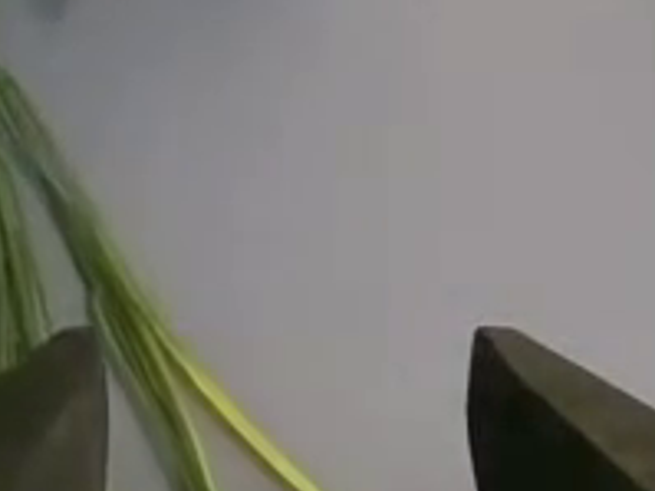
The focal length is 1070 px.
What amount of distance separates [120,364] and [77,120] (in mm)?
67

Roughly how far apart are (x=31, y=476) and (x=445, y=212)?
8.59 inches

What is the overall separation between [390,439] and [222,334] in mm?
47

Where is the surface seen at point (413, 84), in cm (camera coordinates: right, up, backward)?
(2.2, 4.4, -29.3)

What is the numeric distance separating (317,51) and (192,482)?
0.121m

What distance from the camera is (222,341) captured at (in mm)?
262

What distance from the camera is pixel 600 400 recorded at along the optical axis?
9.1cm

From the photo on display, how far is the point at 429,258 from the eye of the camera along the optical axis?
0.277 m

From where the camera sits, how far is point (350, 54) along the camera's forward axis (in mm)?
294

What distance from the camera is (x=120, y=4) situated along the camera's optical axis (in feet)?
0.945

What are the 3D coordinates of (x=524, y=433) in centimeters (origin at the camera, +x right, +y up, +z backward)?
(1.6, -1.6, -9.2)

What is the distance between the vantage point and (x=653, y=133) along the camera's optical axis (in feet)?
0.981

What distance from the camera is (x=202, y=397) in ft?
0.839

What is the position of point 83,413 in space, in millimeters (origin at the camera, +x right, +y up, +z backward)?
(-20, -14, -86)

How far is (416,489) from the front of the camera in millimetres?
258

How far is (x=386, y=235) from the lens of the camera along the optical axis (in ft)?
0.911

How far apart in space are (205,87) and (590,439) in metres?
0.216

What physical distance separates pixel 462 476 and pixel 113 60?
0.139 metres
